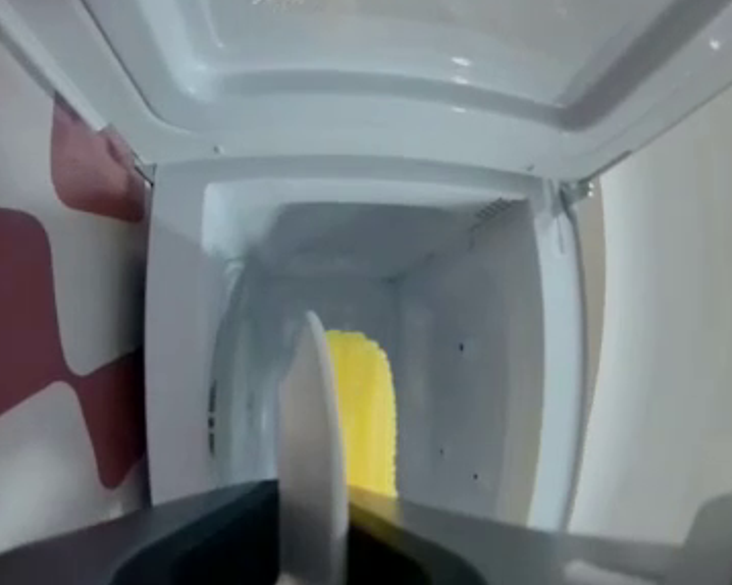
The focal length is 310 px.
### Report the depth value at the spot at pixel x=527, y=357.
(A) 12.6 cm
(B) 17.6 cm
(B)

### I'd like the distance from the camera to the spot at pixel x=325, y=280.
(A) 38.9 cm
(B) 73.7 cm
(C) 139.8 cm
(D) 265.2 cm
(A)

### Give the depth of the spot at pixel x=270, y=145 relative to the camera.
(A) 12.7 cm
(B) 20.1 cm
(A)

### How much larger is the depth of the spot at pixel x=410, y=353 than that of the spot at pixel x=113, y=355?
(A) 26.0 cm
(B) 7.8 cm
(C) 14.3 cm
(A)

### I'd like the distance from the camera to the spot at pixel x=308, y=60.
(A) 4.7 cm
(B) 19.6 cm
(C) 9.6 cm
(C)

